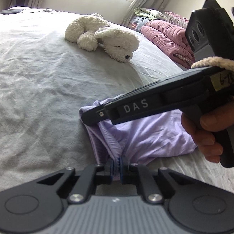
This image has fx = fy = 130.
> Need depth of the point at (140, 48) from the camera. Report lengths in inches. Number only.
28.4
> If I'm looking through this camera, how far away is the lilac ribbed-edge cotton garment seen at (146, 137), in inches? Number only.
8.2
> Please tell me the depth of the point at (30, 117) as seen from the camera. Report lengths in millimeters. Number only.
160
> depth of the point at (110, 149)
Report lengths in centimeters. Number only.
15.1
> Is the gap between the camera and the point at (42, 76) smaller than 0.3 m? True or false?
True
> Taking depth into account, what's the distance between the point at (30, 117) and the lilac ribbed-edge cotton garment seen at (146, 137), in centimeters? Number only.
17.7
